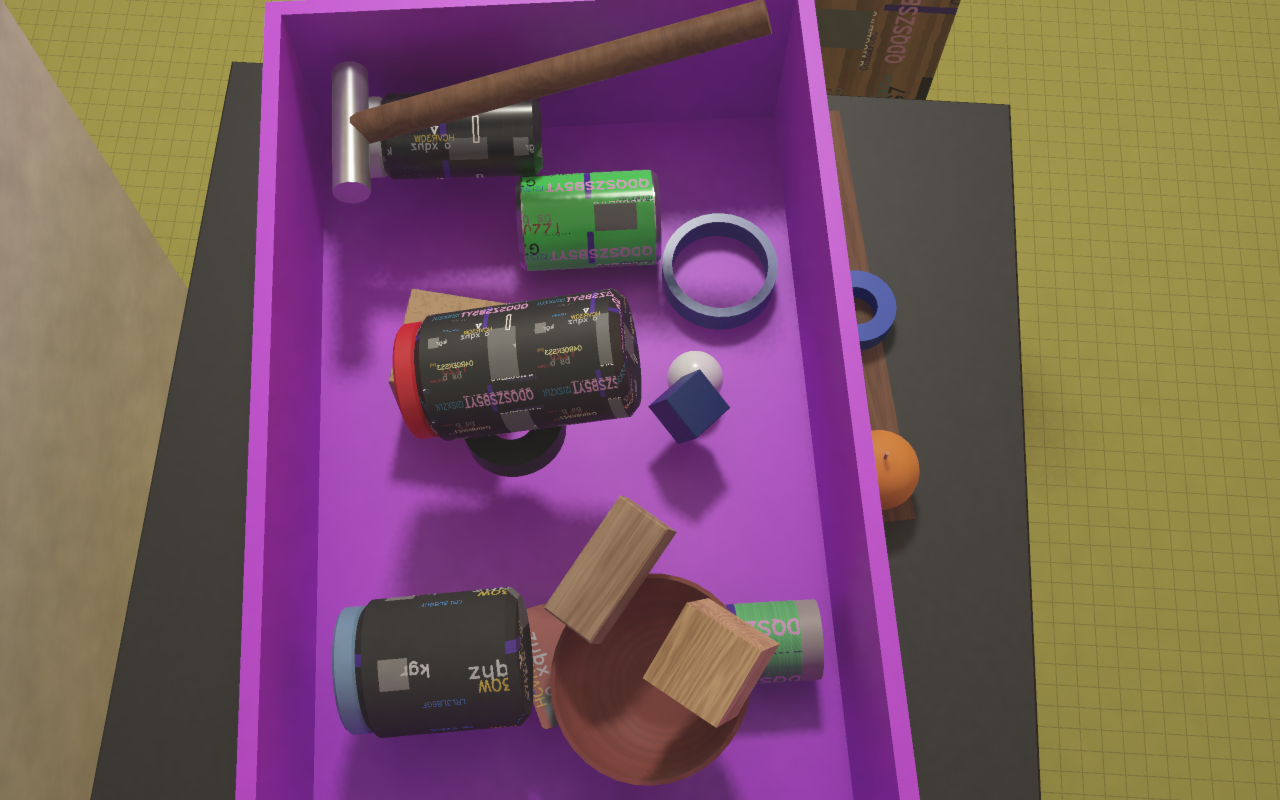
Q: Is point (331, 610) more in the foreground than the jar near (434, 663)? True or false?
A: False
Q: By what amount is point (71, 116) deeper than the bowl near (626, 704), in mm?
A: 356 millimeters
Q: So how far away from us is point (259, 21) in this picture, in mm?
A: 2002 millimeters
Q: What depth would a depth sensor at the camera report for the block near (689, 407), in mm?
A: 1033 millimeters
